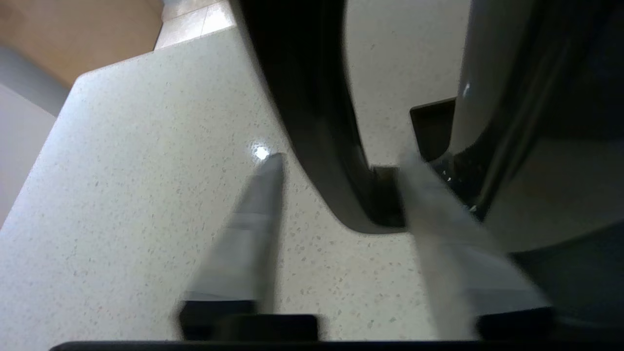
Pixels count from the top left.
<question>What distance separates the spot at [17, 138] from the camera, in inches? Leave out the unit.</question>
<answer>56.4</answer>
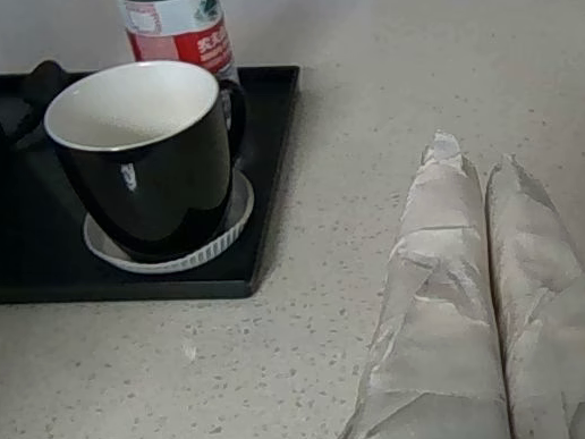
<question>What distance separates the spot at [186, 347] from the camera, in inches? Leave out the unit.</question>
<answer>15.8</answer>
